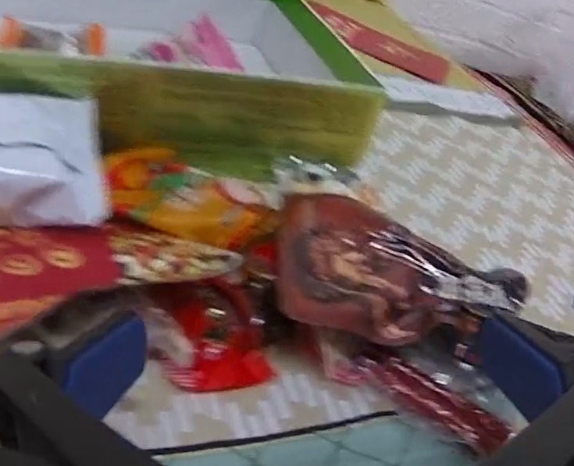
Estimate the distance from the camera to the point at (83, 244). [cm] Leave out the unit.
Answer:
21.3
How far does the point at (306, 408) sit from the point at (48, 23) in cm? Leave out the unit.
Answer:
36.7
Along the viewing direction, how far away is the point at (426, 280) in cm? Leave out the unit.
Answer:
27.5
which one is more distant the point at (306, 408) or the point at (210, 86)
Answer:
point at (210, 86)
